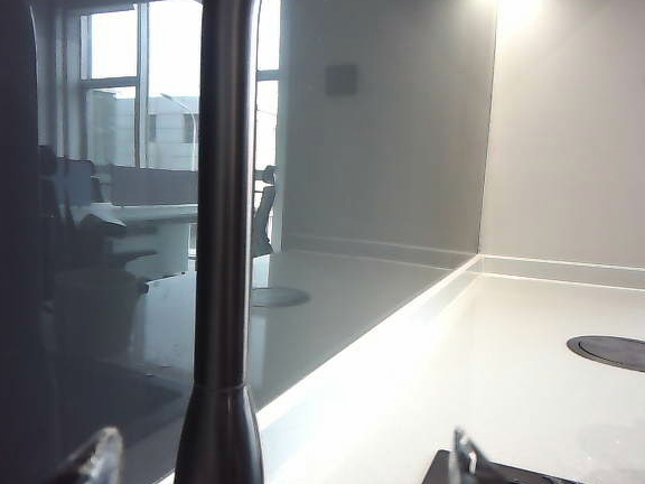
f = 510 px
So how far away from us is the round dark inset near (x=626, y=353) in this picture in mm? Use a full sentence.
The round dark inset near (x=626, y=353) lies at roughly 731mm from the camera.
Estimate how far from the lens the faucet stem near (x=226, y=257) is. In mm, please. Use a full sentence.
The faucet stem near (x=226, y=257) is at a depth of 211mm.
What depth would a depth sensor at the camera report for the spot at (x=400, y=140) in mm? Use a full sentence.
The spot at (x=400, y=140) sits 698mm from the camera.
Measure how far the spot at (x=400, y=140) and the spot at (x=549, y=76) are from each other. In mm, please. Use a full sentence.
Measured in 3D, the distance from the spot at (x=400, y=140) to the spot at (x=549, y=76) is 778mm.
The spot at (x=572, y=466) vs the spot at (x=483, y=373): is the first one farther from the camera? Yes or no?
no
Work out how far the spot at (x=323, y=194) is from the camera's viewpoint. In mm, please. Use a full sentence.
From where the picture was taken, the spot at (x=323, y=194) is about 497mm away.
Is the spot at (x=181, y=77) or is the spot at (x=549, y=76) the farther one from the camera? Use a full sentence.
Comparing the spot at (x=549, y=76) and the spot at (x=181, y=77), the more distant object is the spot at (x=549, y=76).
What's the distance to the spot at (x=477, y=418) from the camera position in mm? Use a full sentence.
Measured from the camera, the spot at (x=477, y=418) is 515mm away.
